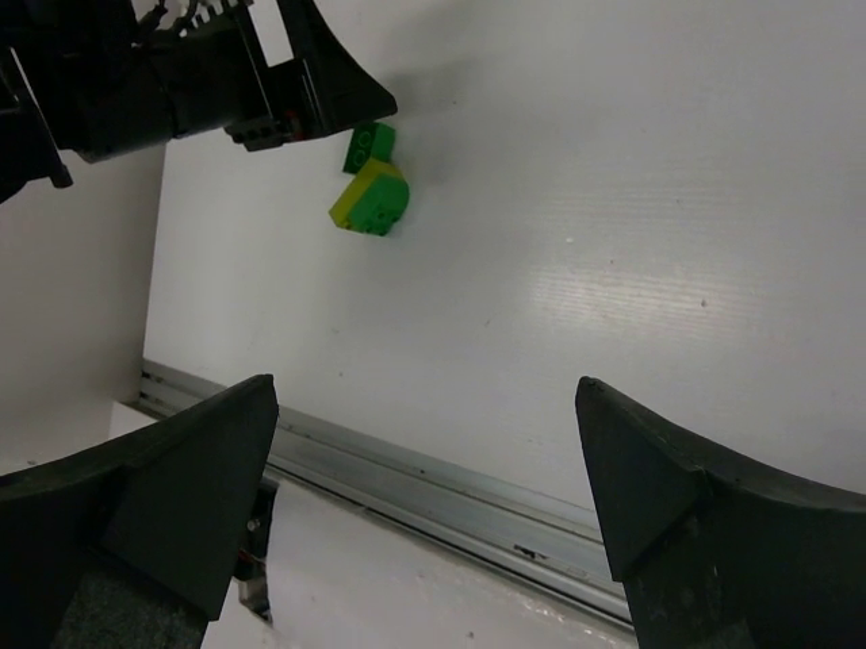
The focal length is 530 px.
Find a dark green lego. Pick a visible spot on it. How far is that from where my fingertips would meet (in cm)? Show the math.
Where the fingertips would meet: at (423, 389), depth ~ 14.9 cm
Dark green lego: at (371, 138), depth ~ 44.1 cm
Forward = object depth - fingertip depth = 44.1 - 14.9 = 29.2 cm
Right of the fingertips ~ -5.5 cm
Down from the fingertips ~ -17.1 cm
Distance = sqrt(forward**2 + right**2 + down**2) = sqrt(29.2**2 + (-5.5)**2 + (-17.1)**2) = 34.3 cm
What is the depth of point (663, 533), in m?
0.090
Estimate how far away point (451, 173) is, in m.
0.415
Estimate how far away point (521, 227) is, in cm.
37.3
